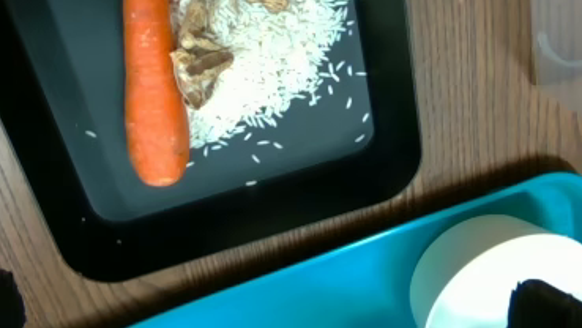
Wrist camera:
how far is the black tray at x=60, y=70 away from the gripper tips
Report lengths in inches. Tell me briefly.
The fingertips are 7.8 inches from the black tray at x=60, y=70.
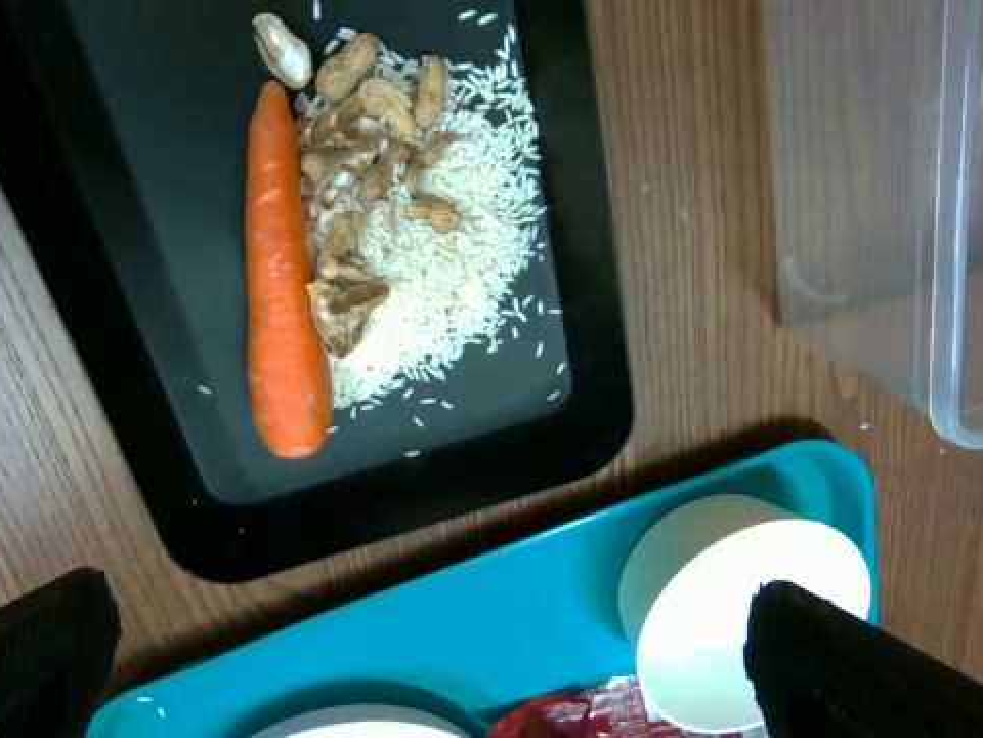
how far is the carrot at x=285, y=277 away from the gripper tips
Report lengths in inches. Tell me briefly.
The fingertips are 6.5 inches from the carrot at x=285, y=277.
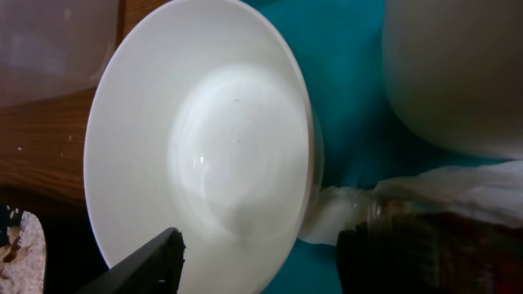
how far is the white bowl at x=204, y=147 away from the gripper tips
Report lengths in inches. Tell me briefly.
The fingertips are 2.9 inches from the white bowl at x=204, y=147.
